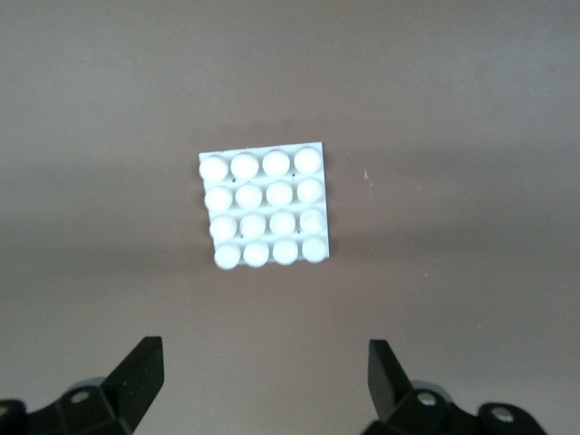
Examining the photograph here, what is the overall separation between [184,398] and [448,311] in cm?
35.5

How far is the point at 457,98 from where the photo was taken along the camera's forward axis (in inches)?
13.51

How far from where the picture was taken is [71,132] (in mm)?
359

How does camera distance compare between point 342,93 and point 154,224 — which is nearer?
point 342,93

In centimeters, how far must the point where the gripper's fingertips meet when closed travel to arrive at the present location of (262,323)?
27.0

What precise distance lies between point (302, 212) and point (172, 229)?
14.6 cm

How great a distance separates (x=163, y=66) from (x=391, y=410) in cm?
34.6

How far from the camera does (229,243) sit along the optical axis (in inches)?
15.37

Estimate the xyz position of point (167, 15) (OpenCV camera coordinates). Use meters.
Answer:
(-0.117, -0.190, 0.325)

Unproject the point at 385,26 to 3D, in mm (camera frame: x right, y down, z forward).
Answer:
(87, -179, 325)

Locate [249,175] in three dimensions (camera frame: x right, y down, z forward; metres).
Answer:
(-0.044, -0.045, 0.362)

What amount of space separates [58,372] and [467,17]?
0.62 meters

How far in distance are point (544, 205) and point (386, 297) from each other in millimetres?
197

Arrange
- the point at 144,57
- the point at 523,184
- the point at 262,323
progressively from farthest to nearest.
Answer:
1. the point at 262,323
2. the point at 523,184
3. the point at 144,57

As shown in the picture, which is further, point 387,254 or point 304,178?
point 387,254

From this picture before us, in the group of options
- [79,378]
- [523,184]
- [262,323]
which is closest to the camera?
[523,184]

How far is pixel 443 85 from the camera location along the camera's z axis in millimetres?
340

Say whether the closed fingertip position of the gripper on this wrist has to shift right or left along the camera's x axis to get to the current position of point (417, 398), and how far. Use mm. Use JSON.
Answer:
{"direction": "right", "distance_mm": 48}

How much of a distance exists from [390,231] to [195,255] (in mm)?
220

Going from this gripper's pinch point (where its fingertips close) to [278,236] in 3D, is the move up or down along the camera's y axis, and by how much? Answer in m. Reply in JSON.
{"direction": "up", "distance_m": 0.040}

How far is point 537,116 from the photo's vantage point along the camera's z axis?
0.35 m

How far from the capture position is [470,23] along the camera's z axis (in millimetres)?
323

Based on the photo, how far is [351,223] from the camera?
1.264 ft

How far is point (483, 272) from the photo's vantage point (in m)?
0.40

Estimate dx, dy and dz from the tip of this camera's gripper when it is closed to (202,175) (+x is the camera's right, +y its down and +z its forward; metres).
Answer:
(-0.081, -0.104, 0.196)

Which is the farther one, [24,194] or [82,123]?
[24,194]

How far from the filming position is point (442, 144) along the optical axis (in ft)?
1.17
